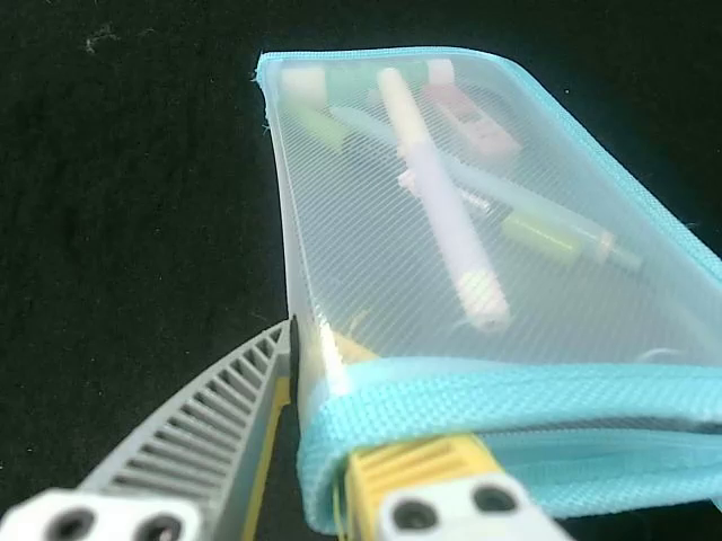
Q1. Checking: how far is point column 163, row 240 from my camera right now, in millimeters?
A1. 249 mm

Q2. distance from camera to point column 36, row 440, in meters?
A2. 0.229 m

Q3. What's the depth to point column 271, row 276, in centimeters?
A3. 24.7 cm

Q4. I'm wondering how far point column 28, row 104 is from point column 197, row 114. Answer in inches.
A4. 3.5 in

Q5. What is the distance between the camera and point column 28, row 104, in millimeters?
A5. 267 mm

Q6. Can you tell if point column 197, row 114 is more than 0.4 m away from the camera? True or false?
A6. false

